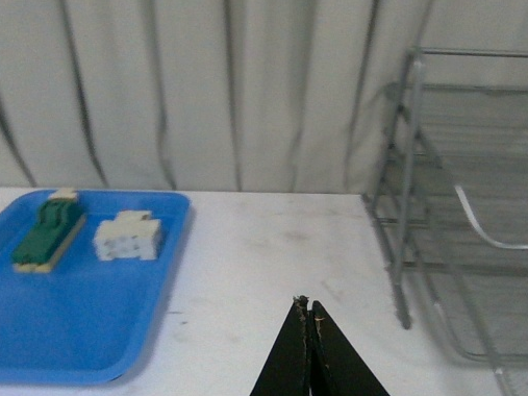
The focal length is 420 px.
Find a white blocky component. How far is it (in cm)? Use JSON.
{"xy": [130, 237], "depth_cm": 53.9}
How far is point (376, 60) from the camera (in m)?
0.563
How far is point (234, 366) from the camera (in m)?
0.415
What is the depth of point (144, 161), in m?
0.657
